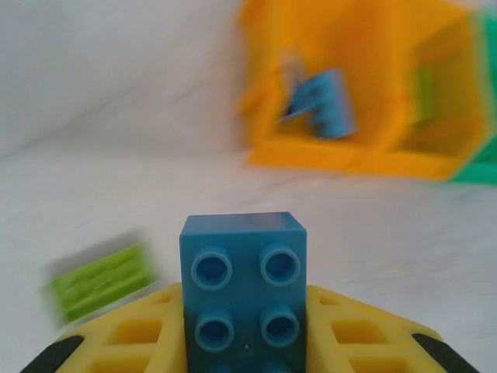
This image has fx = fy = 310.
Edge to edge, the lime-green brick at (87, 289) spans 0.030 m.
